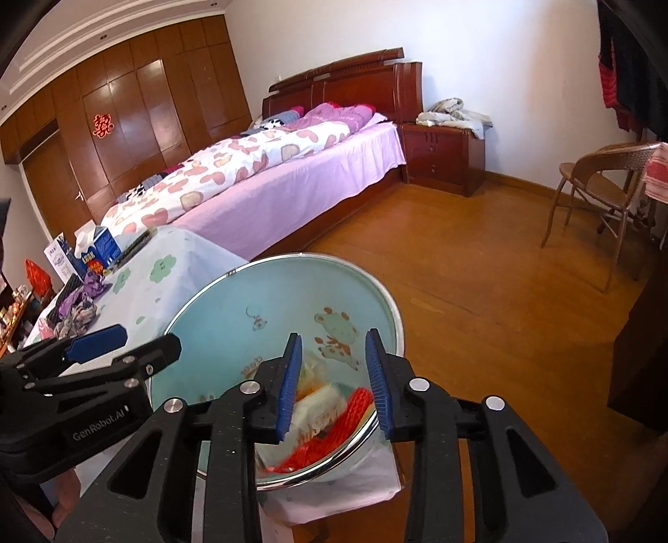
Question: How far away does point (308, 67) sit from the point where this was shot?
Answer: roughly 2.06 m

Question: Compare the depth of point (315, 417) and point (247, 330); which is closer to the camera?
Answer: point (315, 417)

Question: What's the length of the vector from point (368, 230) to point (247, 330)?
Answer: roughly 1.19 m

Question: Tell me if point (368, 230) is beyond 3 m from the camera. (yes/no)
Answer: no

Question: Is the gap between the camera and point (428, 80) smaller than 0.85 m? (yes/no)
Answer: no

